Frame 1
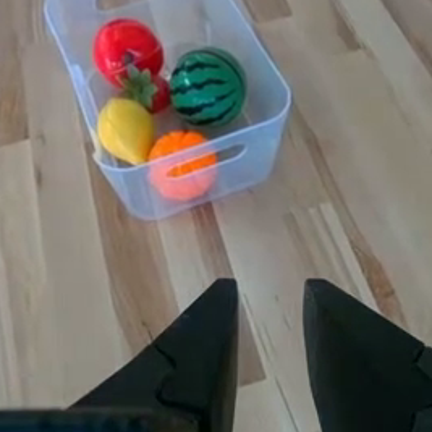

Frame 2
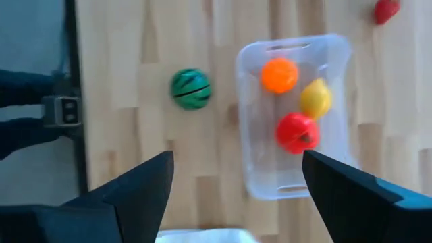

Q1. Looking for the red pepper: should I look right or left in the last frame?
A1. right

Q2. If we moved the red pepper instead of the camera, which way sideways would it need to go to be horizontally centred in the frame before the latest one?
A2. right

